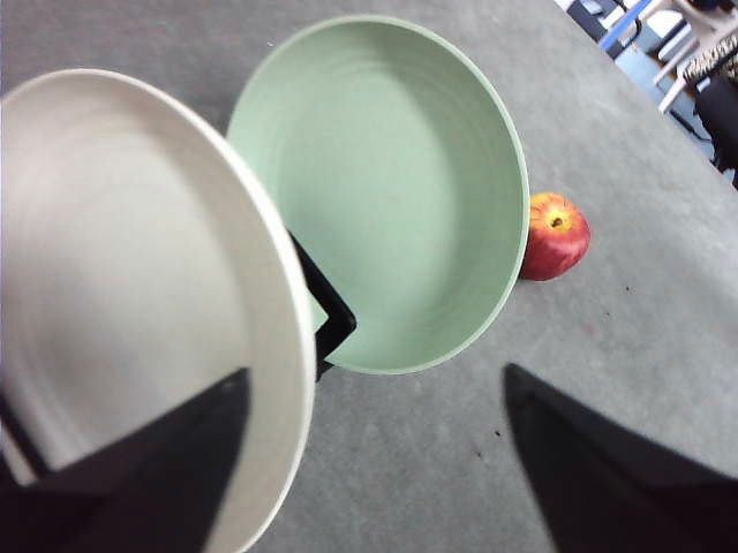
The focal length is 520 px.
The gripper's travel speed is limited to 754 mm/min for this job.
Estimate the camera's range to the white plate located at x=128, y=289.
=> 22.9 cm.
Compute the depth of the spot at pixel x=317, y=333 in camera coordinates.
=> 31.0 cm.
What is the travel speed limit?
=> 754 mm/min
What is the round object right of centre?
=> It is a red and yellow fruit, like an apple or nectarine.
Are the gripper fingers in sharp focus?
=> No, they are blurry
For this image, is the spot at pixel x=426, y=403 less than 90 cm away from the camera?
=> Yes.
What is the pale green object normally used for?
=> Holding or serving food
